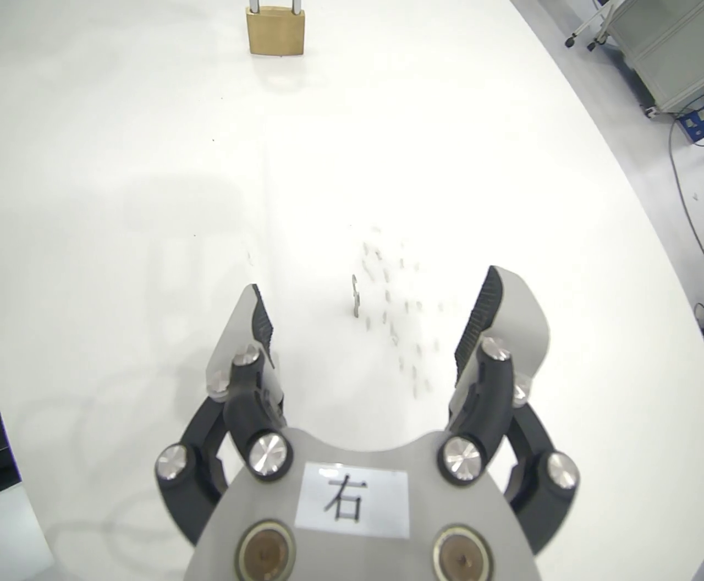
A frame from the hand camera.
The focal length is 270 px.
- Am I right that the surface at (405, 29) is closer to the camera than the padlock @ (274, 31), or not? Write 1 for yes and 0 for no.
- 0
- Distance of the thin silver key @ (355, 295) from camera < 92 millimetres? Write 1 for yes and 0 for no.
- 0
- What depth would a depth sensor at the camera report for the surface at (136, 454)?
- It's roughly 130 millimetres from the lens.
